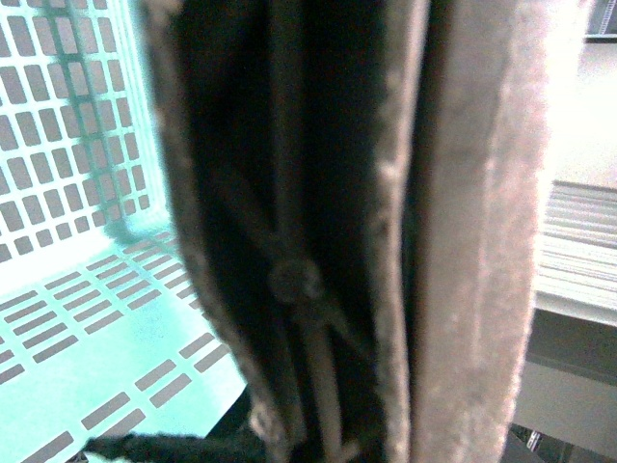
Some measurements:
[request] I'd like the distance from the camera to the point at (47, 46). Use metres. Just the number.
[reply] 0.234
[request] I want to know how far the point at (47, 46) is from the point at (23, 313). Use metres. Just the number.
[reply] 0.170
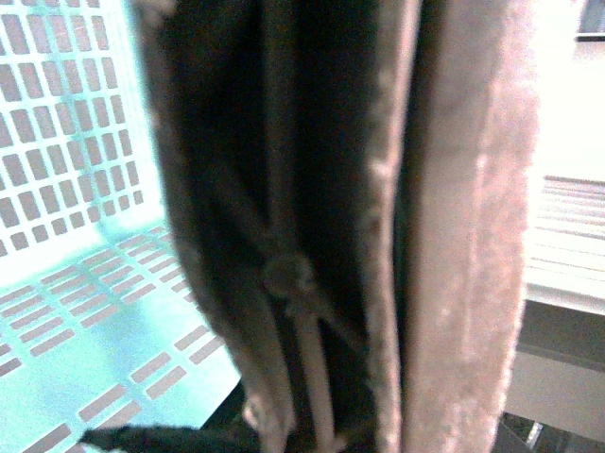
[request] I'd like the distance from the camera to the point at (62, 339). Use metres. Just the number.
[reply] 0.223
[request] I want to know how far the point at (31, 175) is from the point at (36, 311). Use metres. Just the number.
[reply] 0.092
